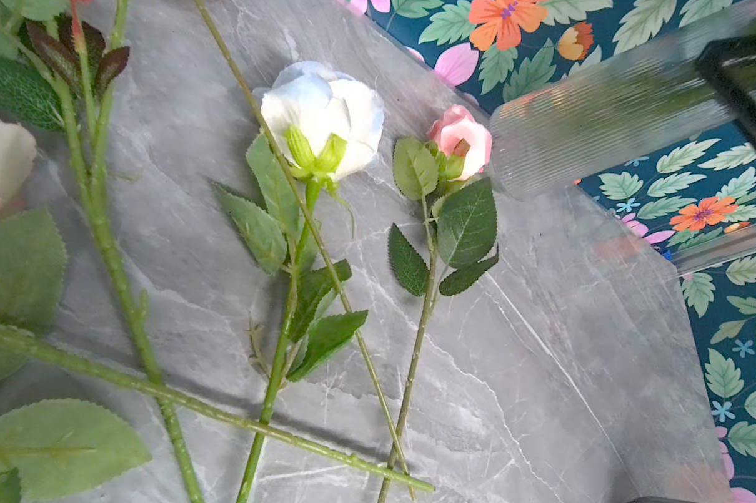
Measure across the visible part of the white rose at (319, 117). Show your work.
Real span ≈ 6.9 cm
Opposite edges: (265, 93), (378, 144)
Apparent span = sqrt((378 - 265)^2 + (144 - 93)^2) = 124 px
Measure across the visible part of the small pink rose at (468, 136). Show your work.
Real span ≈ 3.9 cm
Opposite edges: (443, 153), (483, 127)
Apparent span = sqrt((483 - 443)^2 + (153 - 127)^2) = 48 px
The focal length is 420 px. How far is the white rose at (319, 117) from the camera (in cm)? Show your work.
Depth = focal length * real span / apparent span = 420 * 6.9 / 124 = 23.4 cm
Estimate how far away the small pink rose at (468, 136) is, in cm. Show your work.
Depth = focal length * real span / apparent span = 420 * 3.9 / 48 = 34.1 cm
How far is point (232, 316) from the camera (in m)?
0.223
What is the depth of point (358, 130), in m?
0.245
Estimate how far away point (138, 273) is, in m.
0.200
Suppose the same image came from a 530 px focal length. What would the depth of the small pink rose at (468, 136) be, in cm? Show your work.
Depth = focal length * real span / apparent span = 530 * 3.9 / 48 = 43.1 cm
